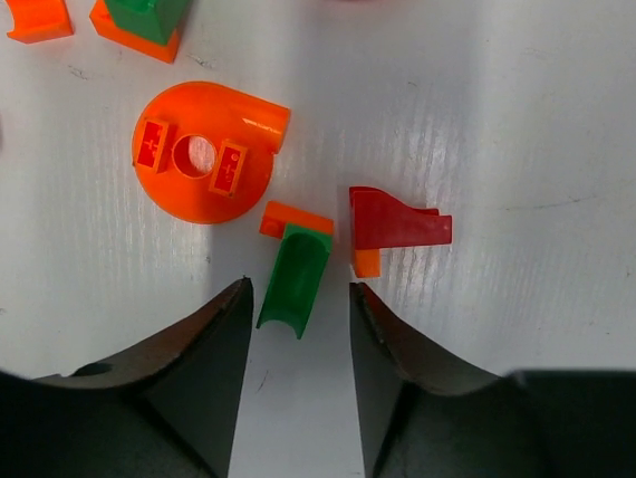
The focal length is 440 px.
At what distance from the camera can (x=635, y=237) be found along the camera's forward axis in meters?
0.161

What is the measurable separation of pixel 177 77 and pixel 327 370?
0.383ft

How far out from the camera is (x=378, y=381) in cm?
8.3

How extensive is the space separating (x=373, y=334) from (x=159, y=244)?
0.090m

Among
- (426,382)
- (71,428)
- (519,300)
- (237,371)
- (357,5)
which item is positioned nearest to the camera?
(71,428)

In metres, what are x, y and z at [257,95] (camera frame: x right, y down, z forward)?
(-0.020, -0.047, 0.144)

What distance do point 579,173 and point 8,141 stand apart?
19.7 cm

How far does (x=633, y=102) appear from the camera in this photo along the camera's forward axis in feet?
0.493

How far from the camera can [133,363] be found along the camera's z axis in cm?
7.9

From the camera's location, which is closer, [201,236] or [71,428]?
[71,428]

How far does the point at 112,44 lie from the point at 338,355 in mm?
133

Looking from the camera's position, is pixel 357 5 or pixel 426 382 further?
pixel 357 5

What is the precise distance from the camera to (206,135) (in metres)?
0.138

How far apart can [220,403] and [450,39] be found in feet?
0.427

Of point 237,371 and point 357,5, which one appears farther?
point 357,5

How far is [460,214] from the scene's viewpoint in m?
0.156

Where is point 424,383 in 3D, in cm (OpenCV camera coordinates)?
(1.7, 2.3, 6.9)

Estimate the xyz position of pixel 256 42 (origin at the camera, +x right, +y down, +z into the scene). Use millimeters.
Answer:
(-20, -63, 141)

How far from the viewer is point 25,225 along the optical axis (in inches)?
5.89

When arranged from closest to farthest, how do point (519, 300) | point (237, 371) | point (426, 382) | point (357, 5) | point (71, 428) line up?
point (71, 428), point (426, 382), point (237, 371), point (357, 5), point (519, 300)

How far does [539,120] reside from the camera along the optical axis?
5.91 inches

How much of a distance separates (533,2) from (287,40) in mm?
82

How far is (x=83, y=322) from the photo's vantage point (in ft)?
0.520
